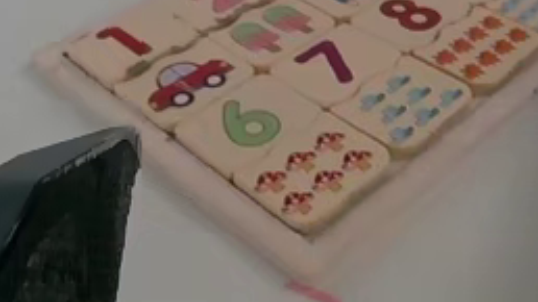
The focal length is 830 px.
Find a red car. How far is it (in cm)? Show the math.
Position in the image: (182, 78)
Opposite edges: (151, 102), (221, 61)
Span in the image = sqrt((221 - 151)^2 + (102 - 61)^2) = 81 px
True span: about 2.6 cm
Depth = focal length * true span / span in the image = 830 * 2.6 / 81 = 26.6 cm
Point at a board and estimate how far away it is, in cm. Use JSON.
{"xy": [322, 76], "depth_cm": 25.2}
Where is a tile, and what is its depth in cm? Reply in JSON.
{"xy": [409, 103], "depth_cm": 24.2}
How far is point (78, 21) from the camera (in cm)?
28.4
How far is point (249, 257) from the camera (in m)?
0.20
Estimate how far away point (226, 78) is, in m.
0.25
